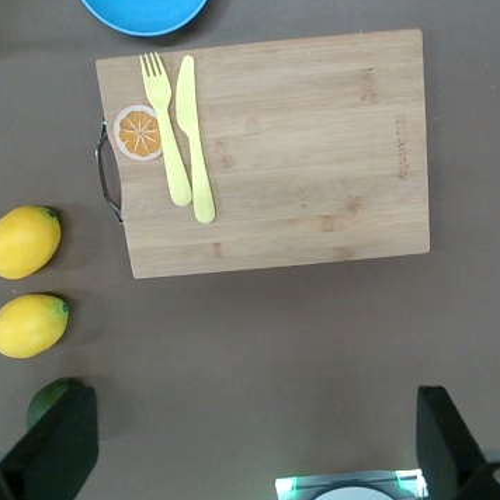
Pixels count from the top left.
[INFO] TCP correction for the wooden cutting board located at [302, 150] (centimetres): 2.0 right; 7.0 up
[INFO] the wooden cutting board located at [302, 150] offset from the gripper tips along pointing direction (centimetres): 41.2
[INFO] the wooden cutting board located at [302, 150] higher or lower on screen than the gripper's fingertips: higher
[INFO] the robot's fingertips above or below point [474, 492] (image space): above
